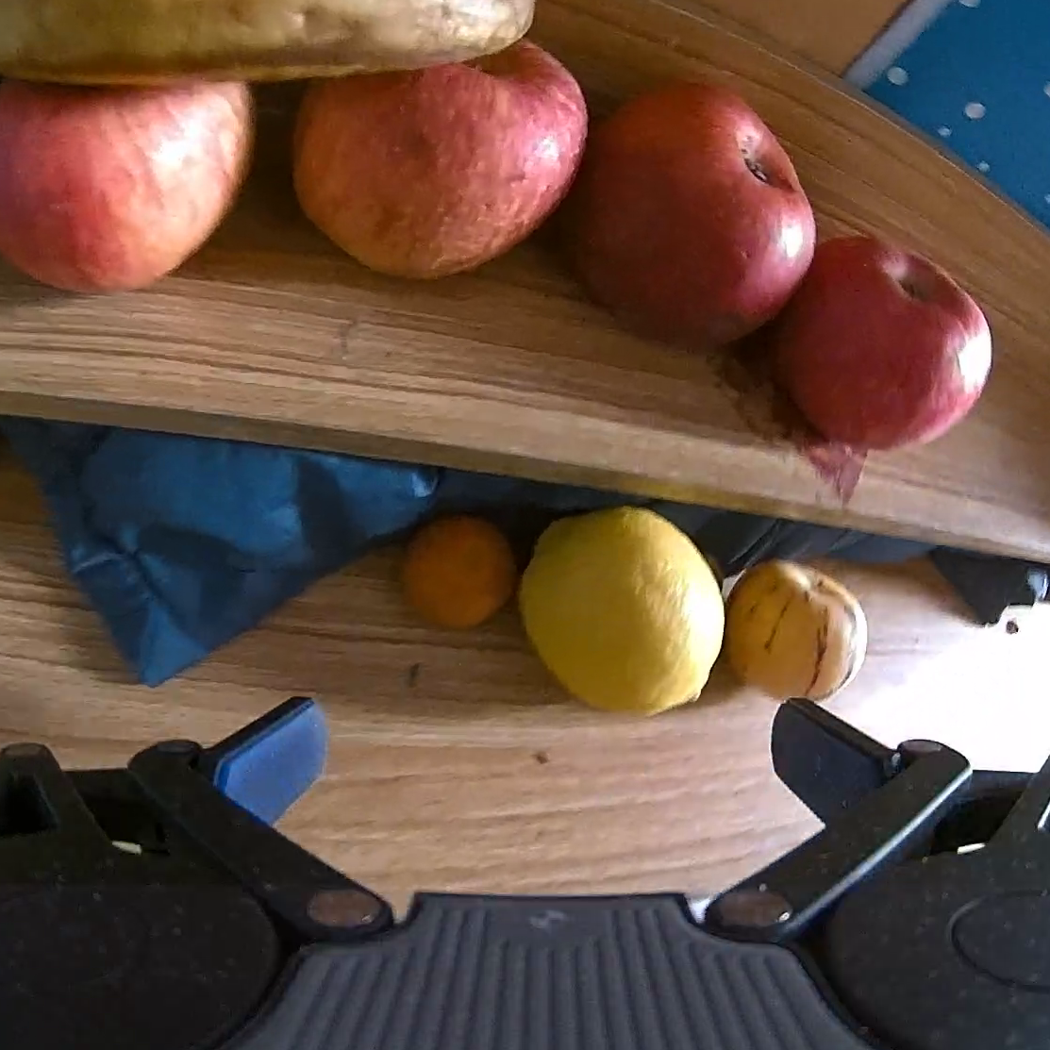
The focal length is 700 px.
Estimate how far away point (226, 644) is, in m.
0.181
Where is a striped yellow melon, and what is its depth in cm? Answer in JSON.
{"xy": [793, 629], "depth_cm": 21.0}
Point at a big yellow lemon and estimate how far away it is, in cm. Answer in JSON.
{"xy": [624, 610], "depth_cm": 18.1}
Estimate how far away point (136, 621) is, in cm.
16.3
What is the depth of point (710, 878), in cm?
21.0
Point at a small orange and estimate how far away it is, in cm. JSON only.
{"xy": [460, 573], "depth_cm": 19.4}
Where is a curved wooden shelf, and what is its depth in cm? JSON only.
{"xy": [392, 363], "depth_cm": 15.6}
